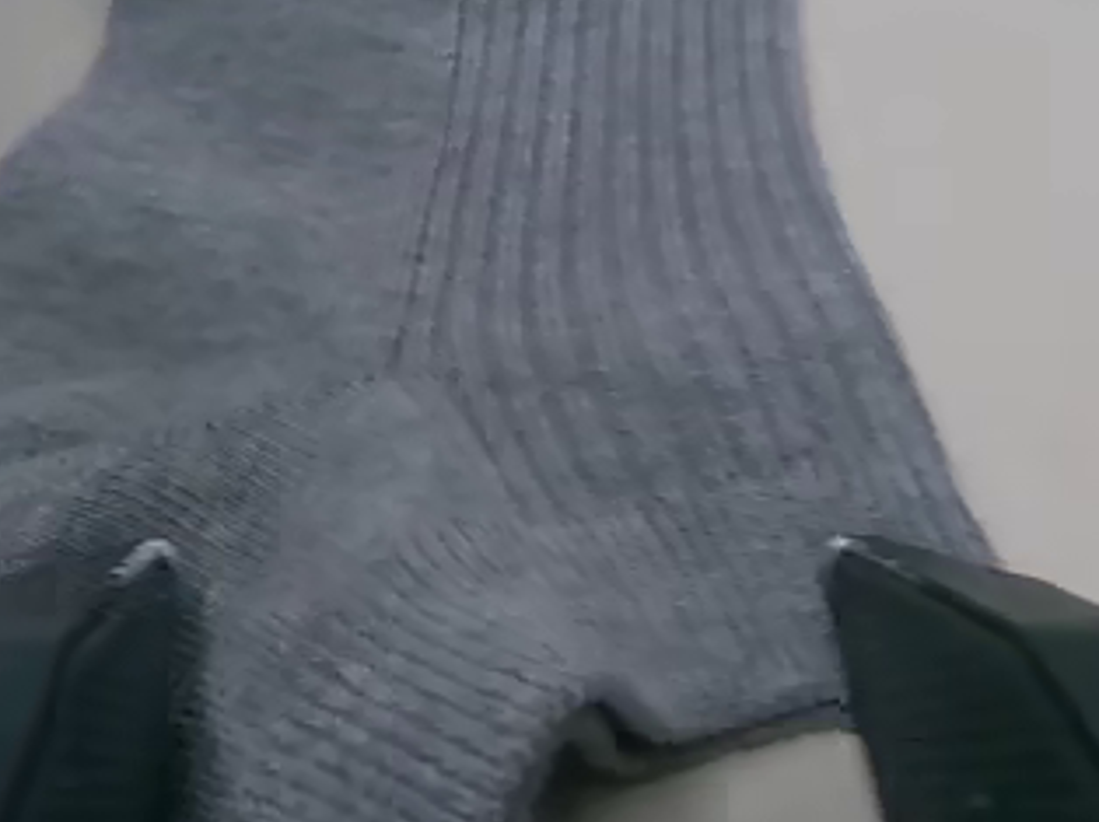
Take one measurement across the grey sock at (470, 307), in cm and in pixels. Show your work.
True size ≈ 9.7 cm
Endpoints: (54, 113), (980, 545)
Size in the image = √((980 − 54)² + (545 − 113)²) = 1022 px
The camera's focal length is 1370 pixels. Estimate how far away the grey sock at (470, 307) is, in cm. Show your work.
Distance = focal length × true size / size in the image = 1370 × 9.7 / 1022 = 13.0 cm
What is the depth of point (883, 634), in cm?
9.3
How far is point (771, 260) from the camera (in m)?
0.123
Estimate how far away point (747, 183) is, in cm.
13.0
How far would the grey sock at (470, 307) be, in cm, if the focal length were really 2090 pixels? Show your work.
Distance = focal length × true size / size in the image = 2090 × 9.7 / 1022 = 19.8 cm
